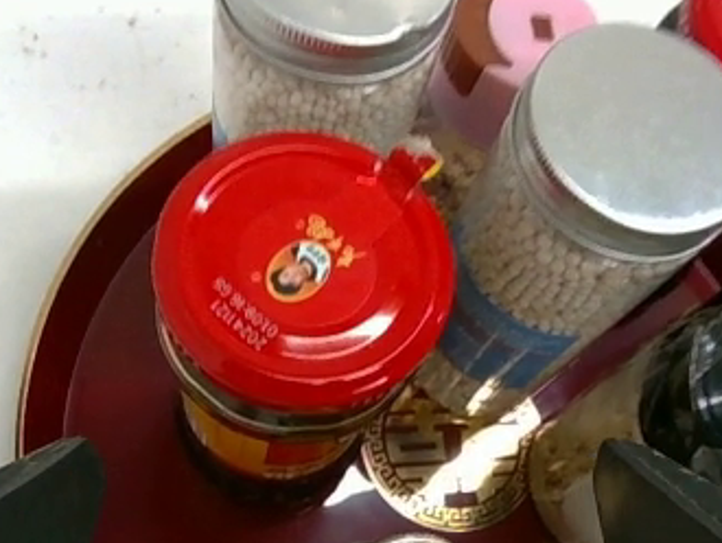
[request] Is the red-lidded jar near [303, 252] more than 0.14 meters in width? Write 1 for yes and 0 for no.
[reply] 0
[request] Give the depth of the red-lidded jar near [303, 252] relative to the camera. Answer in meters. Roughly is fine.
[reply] 0.18 meters.
